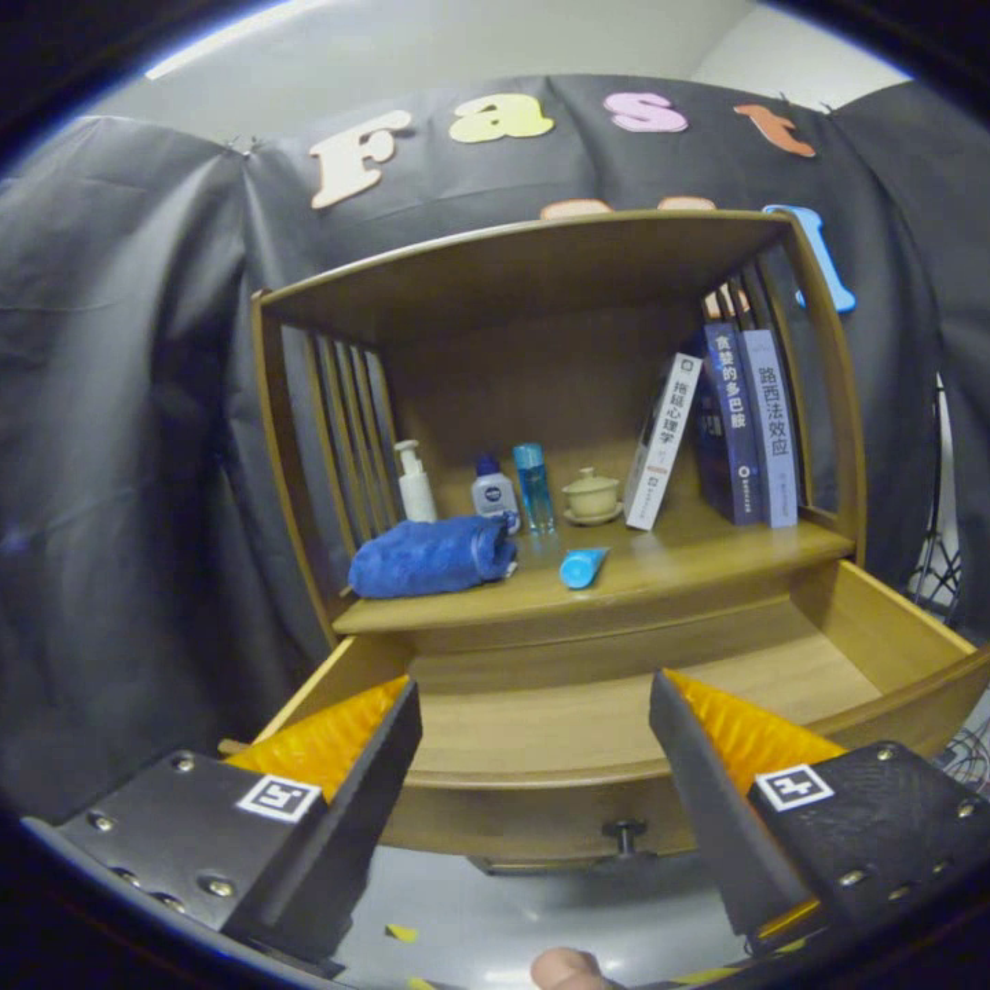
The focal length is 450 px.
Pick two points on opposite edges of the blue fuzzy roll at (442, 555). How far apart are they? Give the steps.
Physical size ≈ 19.7 cm
Opposite edges: (352, 563), (516, 549)
Size in the image = sqrt((516 - 352)^2 + (563 - 549)^2) = 165 px
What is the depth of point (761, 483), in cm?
47.9
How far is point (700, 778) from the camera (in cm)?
8.8
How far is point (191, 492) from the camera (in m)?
0.614
